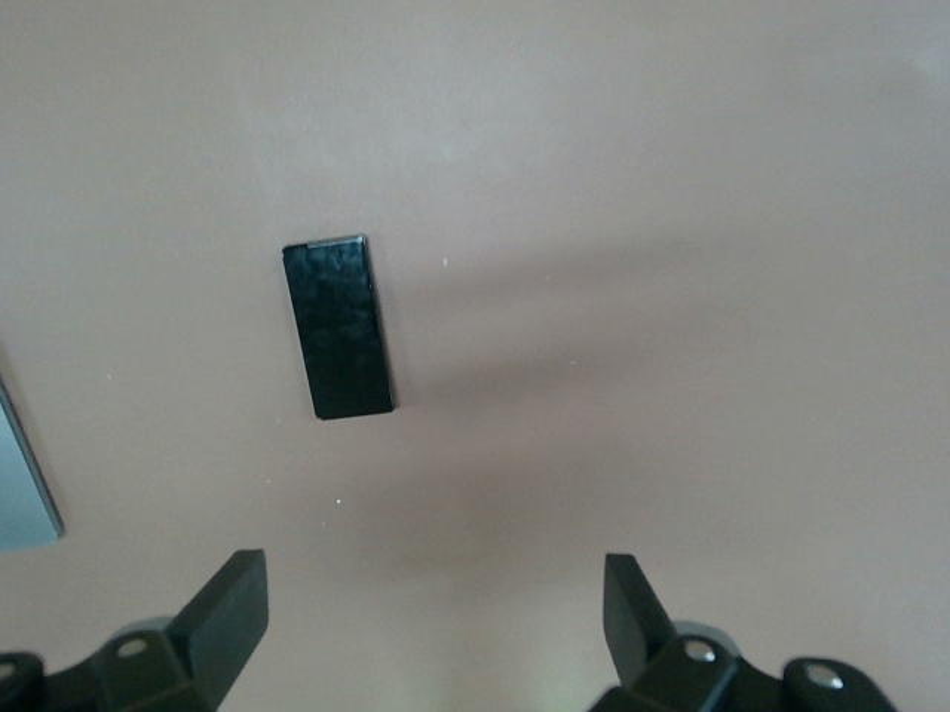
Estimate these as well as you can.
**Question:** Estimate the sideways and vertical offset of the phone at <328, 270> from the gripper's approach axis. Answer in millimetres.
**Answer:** Left by 113 millimetres, up by 96 millimetres.

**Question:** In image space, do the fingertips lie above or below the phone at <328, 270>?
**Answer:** Below.

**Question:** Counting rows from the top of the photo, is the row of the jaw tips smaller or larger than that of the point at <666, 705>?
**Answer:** Smaller.

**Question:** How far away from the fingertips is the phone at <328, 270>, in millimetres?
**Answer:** About 366 millimetres.

